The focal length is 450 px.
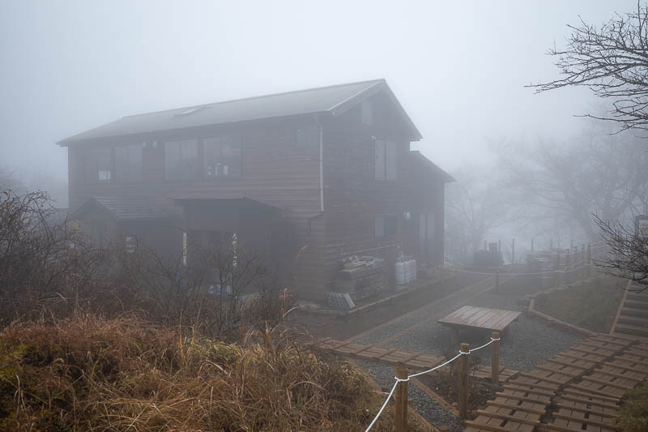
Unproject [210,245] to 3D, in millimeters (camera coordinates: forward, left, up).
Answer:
(14070, 3558, -912)

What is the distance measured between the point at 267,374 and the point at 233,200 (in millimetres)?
10060

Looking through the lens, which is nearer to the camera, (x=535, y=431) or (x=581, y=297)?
(x=535, y=431)

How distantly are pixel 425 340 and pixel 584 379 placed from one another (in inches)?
147

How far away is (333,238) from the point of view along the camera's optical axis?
48.6ft

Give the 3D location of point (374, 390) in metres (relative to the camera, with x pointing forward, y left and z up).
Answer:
(6.27, -0.70, -2.42)

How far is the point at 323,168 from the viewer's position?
47.9ft

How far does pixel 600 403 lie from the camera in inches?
237

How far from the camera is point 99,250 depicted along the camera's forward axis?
396 inches

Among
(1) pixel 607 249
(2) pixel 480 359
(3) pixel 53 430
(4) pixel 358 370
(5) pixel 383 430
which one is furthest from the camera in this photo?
(1) pixel 607 249

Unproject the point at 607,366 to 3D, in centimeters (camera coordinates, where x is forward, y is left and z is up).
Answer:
(789, -497, -264)

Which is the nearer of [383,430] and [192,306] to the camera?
[383,430]

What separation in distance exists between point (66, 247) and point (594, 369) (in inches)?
385

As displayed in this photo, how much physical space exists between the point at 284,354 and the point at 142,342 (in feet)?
5.46

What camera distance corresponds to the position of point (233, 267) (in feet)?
34.7

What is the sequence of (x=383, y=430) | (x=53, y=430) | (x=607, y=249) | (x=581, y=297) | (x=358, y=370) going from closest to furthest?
(x=53, y=430) → (x=383, y=430) → (x=358, y=370) → (x=581, y=297) → (x=607, y=249)

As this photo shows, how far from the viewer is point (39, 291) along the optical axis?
7297 mm

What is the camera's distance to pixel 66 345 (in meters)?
4.69

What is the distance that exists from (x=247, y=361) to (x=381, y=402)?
6.45 feet

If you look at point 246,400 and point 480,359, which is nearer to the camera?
point 246,400

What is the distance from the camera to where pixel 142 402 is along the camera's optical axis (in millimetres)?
4031

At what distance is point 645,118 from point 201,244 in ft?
40.4

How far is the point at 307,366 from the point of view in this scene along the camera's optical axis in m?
5.32
